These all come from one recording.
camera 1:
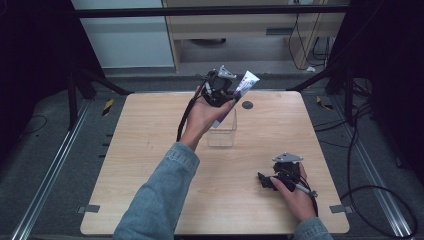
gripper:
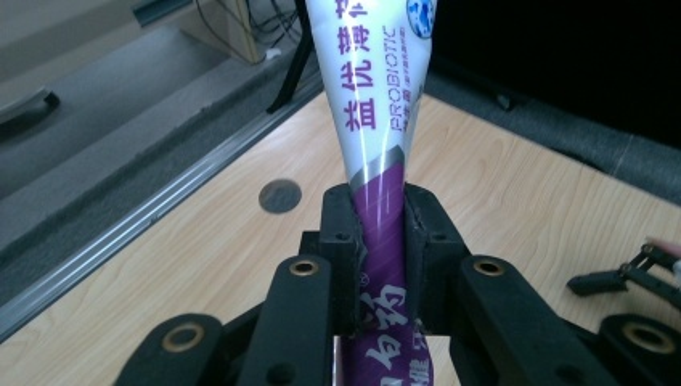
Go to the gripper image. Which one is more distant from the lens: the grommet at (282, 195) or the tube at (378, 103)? grommet
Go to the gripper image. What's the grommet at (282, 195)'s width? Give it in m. 0.049
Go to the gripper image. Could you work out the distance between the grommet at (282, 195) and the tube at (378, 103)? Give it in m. 0.327
